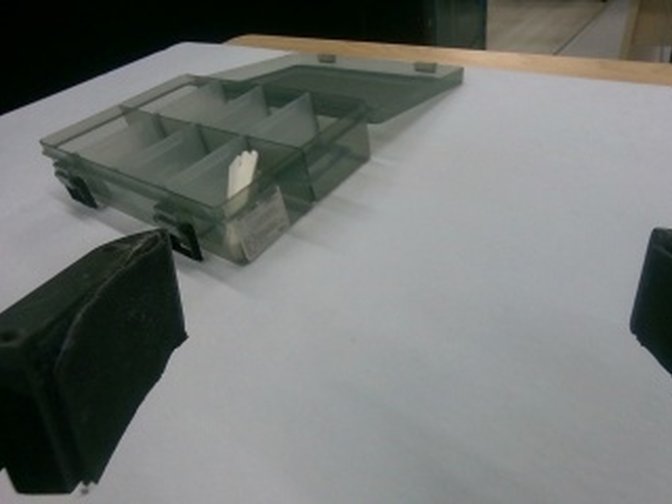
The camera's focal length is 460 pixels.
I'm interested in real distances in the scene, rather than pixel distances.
[request] how far is it point (x=586, y=131) to point (x=427, y=152)
[reply] They're about 10.6 cm apart.
[request] Say which is nearer to the lens: point (x=64, y=208) or point (x=267, y=406).
[reply] It's point (x=267, y=406).
[request] Need depth of point (x=362, y=135) from the camera.
[reply] It's 30.1 cm away.
[request] nearer the camera? point (x=586, y=131) or point (x=145, y=269)
[reply] That would be point (x=145, y=269).
[request] Find the distance between point (x=164, y=162) and point (x=64, y=208).
[reply] About 9.6 cm apart.
[request] distance between point (x=362, y=135) and point (x=145, y=269)?
[reply] 24.1 cm
[request] What's the distance to point (x=427, y=152) from the camera position?
[reply] Its depth is about 31.3 cm.
